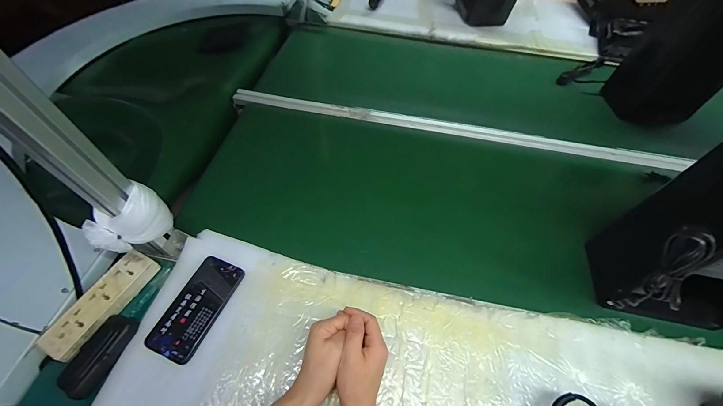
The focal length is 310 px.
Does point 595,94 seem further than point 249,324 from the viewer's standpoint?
Yes

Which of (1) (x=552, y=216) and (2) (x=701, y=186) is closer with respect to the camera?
(2) (x=701, y=186)

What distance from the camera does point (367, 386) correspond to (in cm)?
38.5

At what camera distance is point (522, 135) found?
0.764m

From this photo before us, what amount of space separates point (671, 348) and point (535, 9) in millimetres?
1200

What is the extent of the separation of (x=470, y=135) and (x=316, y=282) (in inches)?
20.78

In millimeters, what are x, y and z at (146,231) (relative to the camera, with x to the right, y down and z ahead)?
(-319, 42, 453)

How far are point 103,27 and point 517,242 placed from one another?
1.353m

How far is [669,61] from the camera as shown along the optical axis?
0.709m

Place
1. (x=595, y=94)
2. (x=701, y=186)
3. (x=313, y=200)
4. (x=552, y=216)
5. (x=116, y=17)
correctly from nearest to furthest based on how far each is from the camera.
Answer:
(x=701, y=186), (x=552, y=216), (x=313, y=200), (x=595, y=94), (x=116, y=17)

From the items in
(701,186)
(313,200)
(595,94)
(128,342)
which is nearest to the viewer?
(701,186)

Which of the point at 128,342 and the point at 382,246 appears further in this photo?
the point at 382,246

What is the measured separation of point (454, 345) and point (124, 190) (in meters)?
0.529

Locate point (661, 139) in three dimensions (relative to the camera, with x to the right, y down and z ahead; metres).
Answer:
(0.777, -0.165, 0.791)

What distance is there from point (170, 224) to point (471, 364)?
51.9 centimetres

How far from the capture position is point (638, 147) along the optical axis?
791mm

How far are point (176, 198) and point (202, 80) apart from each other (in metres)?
0.350

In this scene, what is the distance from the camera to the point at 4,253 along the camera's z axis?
595mm

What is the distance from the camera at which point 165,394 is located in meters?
0.432

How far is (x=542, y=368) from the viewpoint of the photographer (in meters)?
0.463

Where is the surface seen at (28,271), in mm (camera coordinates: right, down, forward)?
(-676, 139, 620)

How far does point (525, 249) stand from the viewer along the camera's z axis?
0.697 metres

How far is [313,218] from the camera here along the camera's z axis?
2.614ft
